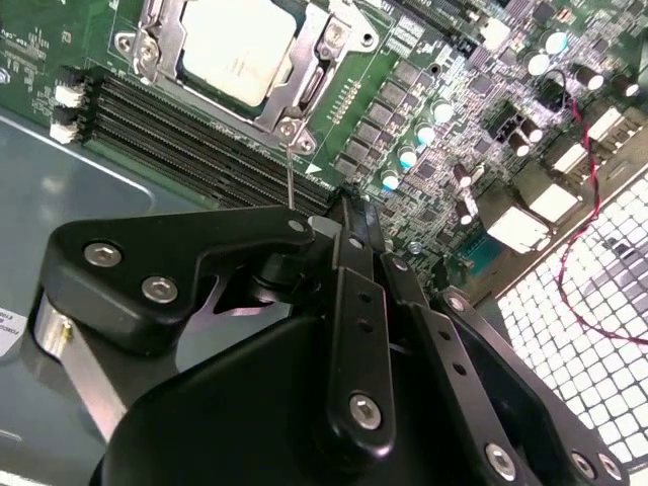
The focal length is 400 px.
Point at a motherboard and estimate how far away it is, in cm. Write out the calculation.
Pixel: (430, 105)
Endpoints: (56, 140), (626, 140)
Size in the image = 626 - 56 = 570 px
True size: about 26.3 cm
Depth = focal length * true size / size in the image = 400 * 26.3 / 570 = 18.5 cm
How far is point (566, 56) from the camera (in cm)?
16.9
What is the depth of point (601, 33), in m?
0.16
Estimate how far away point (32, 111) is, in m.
0.21
